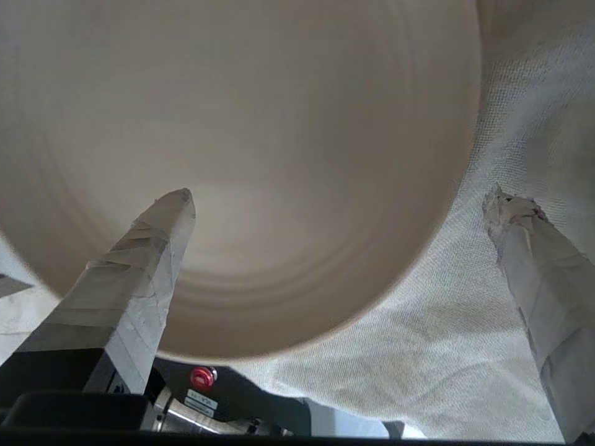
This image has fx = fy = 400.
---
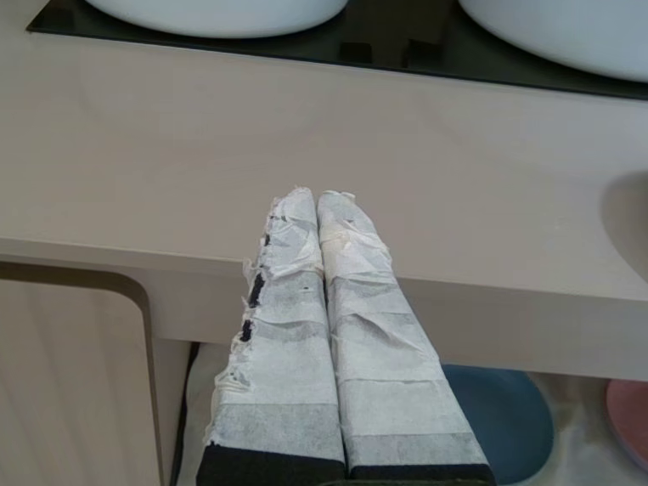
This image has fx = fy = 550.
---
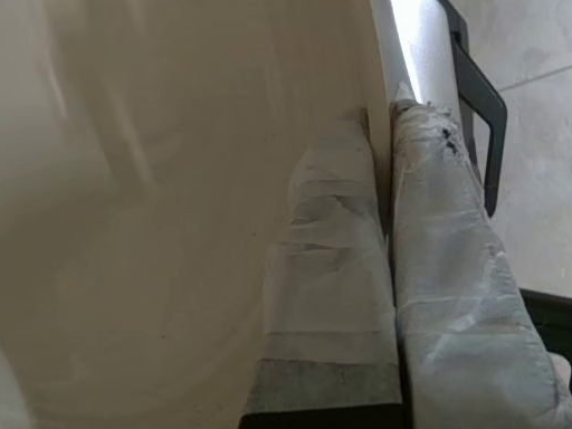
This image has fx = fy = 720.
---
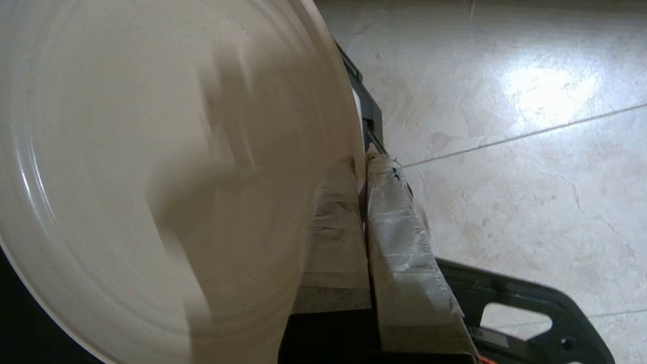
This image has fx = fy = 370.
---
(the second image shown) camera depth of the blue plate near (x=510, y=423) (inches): 30.3
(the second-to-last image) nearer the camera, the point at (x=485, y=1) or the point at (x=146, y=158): point at (x=146, y=158)
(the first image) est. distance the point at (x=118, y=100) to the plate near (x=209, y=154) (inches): 1.6
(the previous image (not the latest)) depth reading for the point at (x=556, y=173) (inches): 39.6
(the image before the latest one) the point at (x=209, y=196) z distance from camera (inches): 7.1
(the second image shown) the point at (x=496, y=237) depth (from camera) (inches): 15.2
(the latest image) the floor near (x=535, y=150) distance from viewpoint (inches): 22.9
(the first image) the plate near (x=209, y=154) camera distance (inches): 6.0
